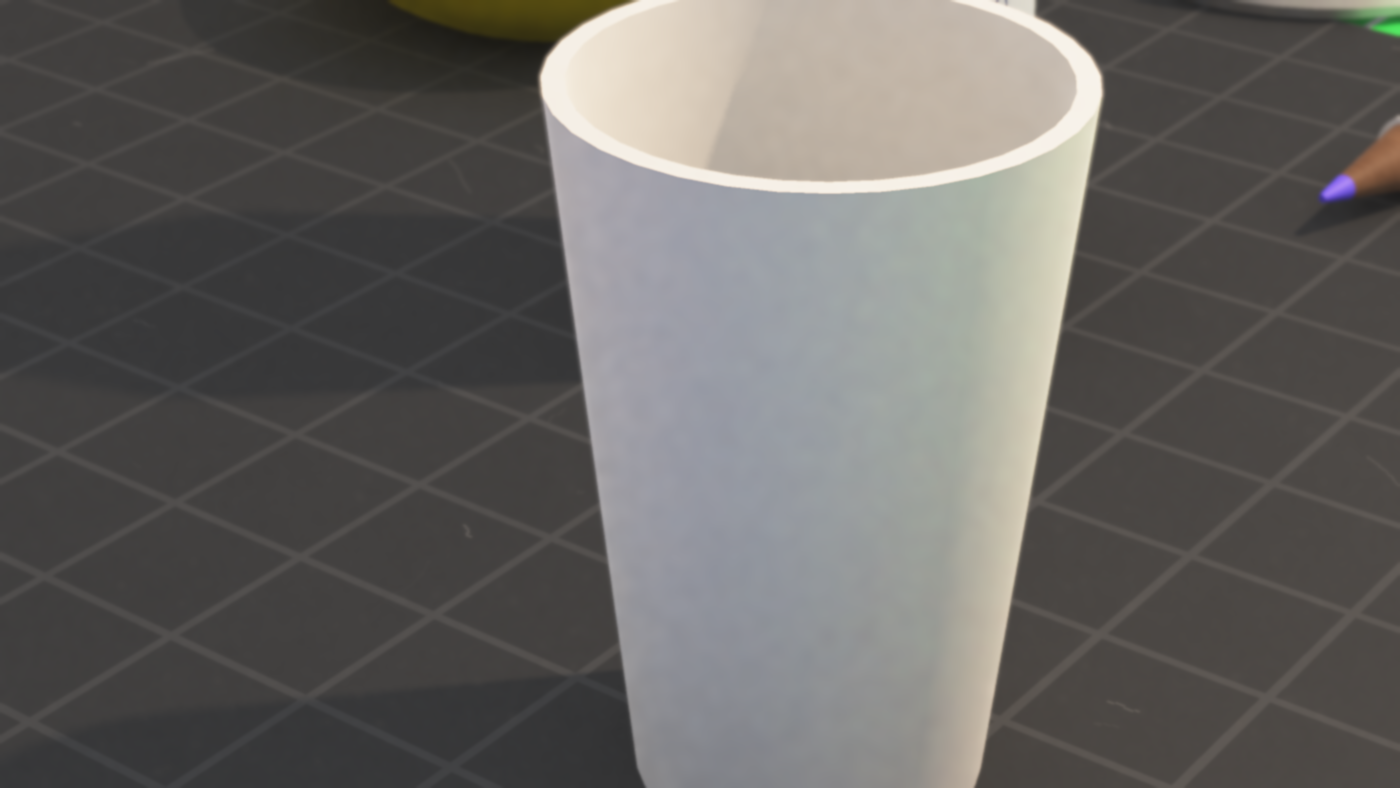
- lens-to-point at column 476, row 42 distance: 65.8 cm
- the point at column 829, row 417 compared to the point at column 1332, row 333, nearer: The point at column 829, row 417
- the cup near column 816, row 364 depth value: 35.1 cm
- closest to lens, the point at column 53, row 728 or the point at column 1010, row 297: The point at column 1010, row 297
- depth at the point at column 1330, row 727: 42.3 cm
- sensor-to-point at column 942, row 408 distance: 35.9 cm
